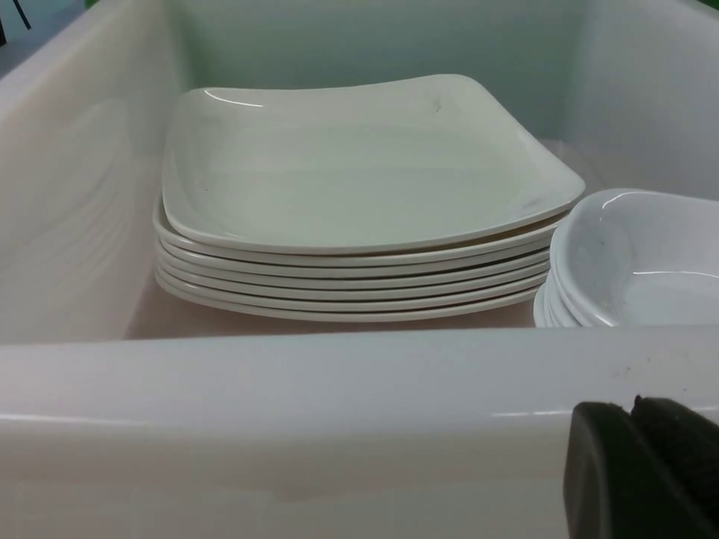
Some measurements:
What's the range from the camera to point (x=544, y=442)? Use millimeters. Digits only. 134
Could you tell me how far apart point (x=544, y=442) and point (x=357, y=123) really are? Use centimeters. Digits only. 39.5
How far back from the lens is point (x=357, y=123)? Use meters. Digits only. 0.501
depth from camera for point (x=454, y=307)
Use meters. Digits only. 0.349
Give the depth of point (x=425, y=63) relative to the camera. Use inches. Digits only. 23.0
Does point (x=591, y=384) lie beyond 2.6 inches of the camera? yep
